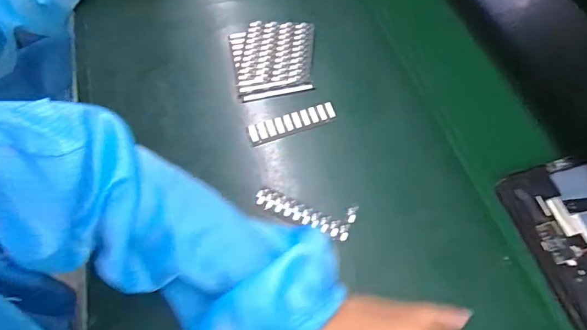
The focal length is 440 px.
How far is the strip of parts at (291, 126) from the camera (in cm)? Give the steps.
Edge pixels: (248, 137), (334, 108)
Real size ≈ 10.3 cm
Apparent size = √((334 − 248)² + (137 − 108)²) = 91 px
Distance = focal length × real size / apparent size = 440 × 10.3 / 91 = 49.8 cm
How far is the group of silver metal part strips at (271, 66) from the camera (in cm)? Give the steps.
Edge pixels: (228, 46), (314, 46)
Real size ≈ 10.8 cm
Apparent size = 314 − 228 = 86 px
Distance = focal length × real size / apparent size = 440 × 10.8 / 86 = 55.3 cm
